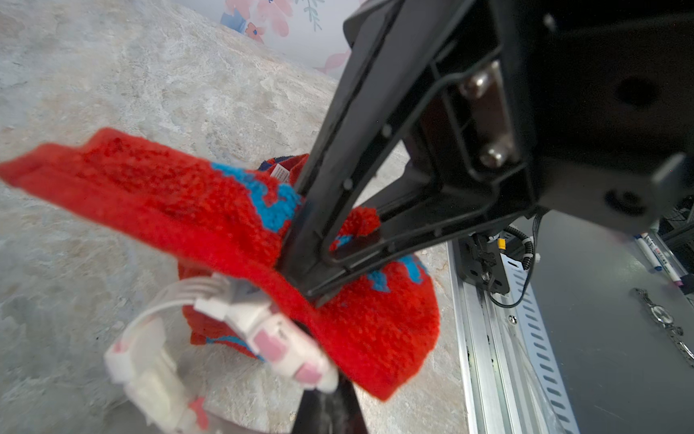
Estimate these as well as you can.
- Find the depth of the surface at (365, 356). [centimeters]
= 7.8
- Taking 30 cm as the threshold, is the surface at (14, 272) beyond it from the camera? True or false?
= false
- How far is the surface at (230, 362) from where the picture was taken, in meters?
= 0.197
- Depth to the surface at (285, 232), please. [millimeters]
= 73
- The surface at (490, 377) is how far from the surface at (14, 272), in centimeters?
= 41.0
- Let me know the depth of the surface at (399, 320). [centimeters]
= 8.5
